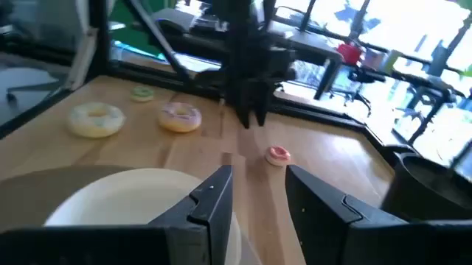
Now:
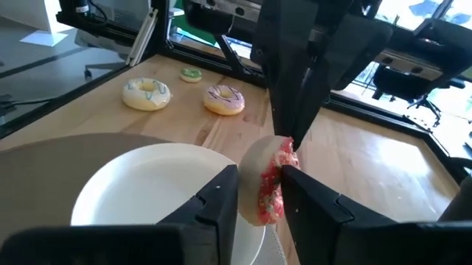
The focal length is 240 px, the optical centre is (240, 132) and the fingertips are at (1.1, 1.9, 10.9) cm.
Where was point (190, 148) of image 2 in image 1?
[154, 172]
